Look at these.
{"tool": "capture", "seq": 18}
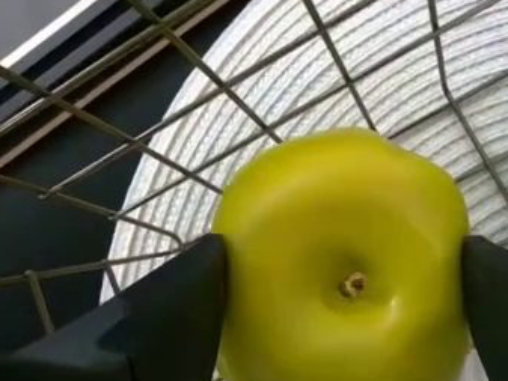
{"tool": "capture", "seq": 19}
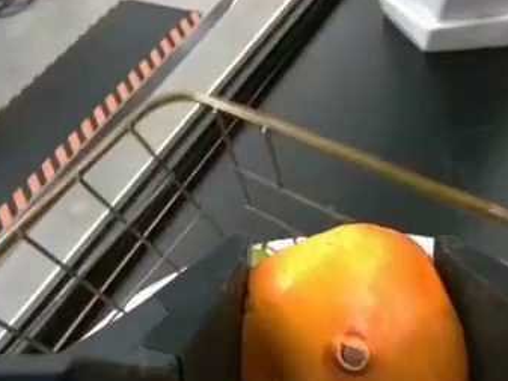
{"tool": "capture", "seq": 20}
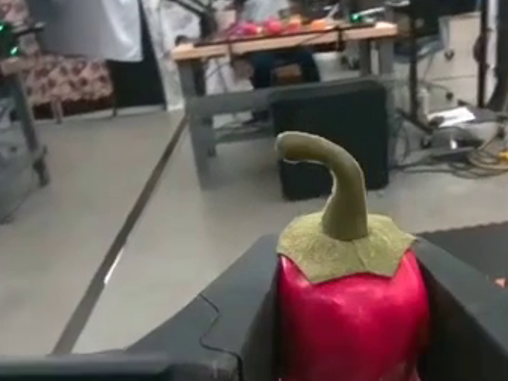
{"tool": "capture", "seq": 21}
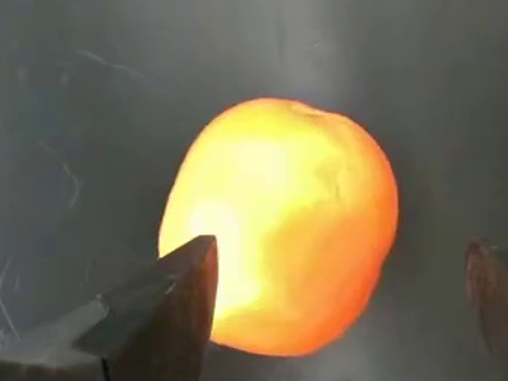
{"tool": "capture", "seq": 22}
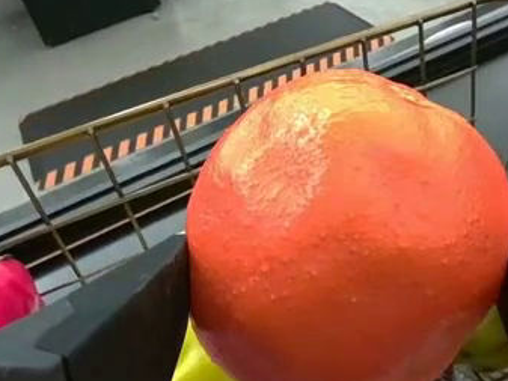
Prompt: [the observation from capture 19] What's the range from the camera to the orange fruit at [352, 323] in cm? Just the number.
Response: 8.1

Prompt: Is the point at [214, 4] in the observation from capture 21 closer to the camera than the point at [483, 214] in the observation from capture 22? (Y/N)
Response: N

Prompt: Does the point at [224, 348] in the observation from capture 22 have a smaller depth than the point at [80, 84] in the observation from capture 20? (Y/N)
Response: Y

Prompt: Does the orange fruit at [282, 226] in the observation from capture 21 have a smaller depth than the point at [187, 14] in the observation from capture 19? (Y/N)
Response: Y

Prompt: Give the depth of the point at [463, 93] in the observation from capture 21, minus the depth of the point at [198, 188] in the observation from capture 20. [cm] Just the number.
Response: -268.5

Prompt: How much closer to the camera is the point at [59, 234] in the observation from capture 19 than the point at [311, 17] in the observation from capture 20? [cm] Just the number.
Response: 137.8

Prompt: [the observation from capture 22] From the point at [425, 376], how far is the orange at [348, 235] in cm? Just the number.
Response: 3.5

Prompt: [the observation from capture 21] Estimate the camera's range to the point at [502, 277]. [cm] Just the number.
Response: 8.6

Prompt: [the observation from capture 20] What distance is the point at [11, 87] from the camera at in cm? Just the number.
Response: 295.9

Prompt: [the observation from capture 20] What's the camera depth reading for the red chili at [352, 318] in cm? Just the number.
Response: 8.0

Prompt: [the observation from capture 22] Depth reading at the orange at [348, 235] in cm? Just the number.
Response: 8.0

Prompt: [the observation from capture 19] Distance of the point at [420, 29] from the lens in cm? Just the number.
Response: 34.1

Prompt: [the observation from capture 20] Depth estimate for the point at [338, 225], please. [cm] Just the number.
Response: 9.0

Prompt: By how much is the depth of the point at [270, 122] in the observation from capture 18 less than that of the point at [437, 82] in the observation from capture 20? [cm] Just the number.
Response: 332.7

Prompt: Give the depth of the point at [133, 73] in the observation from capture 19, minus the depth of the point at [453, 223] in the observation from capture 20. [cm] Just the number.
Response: -30.0

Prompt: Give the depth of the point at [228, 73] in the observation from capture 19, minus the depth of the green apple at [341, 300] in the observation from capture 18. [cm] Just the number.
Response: 27.1

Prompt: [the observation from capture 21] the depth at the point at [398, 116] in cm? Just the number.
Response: 17.7

